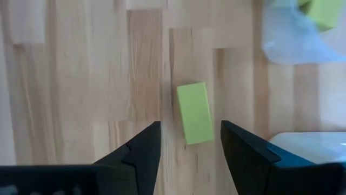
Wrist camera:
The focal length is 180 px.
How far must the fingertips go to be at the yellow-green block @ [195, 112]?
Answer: About 7.1 cm
